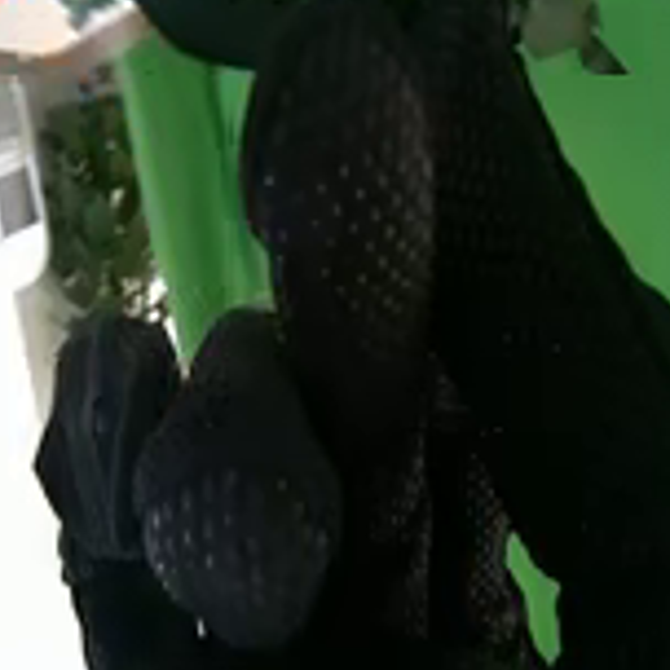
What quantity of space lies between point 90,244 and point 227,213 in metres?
1.784

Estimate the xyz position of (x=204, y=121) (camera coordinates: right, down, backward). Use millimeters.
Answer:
(-353, -324, -1329)

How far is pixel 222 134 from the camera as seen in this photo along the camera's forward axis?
1335mm

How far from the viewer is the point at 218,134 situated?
1341 mm

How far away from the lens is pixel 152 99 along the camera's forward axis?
1.270m

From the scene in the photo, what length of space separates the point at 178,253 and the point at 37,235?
1714 millimetres

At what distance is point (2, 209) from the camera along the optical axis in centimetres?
250.1

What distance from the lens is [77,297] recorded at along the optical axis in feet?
9.058

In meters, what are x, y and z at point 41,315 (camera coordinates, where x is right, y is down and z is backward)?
(-1.626, -0.062, -2.652)

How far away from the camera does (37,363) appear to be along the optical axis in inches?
104.18

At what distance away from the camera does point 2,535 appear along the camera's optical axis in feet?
9.340

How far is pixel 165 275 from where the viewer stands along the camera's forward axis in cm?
134.3

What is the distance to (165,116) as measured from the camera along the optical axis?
128.6cm

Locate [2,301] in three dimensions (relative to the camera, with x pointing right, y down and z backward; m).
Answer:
(-1.827, -0.103, -2.608)
